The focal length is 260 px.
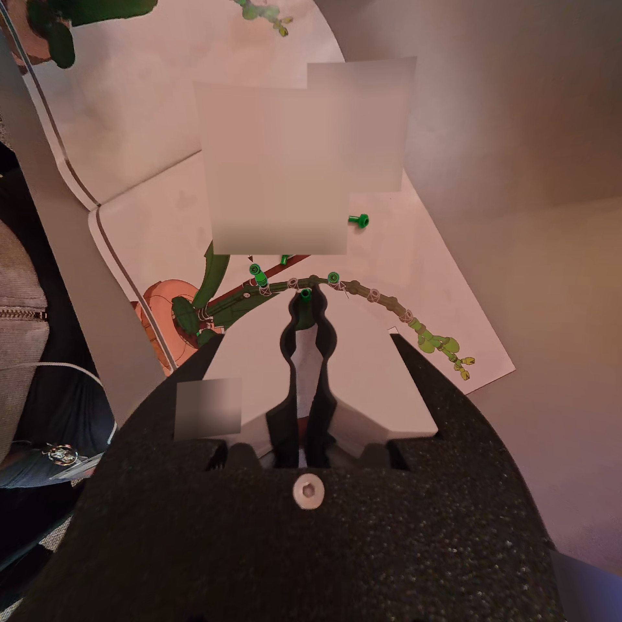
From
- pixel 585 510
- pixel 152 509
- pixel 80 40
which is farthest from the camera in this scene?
pixel 80 40

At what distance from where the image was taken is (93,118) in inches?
6.31

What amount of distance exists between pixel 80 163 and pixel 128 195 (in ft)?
0.121

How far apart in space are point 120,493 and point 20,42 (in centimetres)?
27.7

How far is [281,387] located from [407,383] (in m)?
0.037

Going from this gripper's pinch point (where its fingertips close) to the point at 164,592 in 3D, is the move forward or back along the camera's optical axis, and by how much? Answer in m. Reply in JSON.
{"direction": "back", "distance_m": 0.105}

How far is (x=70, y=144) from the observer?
0.526 ft

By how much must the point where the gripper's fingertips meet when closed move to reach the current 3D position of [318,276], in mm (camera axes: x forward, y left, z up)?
(6, -5, 9)

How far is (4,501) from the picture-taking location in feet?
0.988

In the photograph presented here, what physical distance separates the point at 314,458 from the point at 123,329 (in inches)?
5.24

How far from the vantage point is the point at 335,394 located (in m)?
0.072

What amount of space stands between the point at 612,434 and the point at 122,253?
0.289m

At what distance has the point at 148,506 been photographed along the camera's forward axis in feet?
0.156

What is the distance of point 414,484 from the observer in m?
0.050

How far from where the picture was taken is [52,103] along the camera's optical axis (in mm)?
162

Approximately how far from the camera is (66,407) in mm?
259

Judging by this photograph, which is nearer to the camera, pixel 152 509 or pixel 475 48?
pixel 152 509

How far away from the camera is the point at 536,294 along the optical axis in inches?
5.60

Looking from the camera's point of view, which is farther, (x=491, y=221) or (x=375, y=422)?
(x=491, y=221)

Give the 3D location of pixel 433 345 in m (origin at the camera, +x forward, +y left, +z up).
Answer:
(0.144, -0.068, -0.019)

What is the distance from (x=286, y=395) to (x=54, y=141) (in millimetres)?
215

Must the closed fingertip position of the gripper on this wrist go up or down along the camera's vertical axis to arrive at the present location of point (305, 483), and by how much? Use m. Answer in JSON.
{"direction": "down", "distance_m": 0.044}

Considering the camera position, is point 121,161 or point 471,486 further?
point 121,161

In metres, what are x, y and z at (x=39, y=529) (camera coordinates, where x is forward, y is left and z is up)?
(0.337, 0.350, -0.281)

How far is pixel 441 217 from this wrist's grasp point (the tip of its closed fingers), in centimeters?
8.6

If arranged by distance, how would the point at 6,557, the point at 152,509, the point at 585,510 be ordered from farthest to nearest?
the point at 6,557
the point at 585,510
the point at 152,509

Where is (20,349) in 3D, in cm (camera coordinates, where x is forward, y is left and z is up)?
(21.2, 23.6, -3.1)
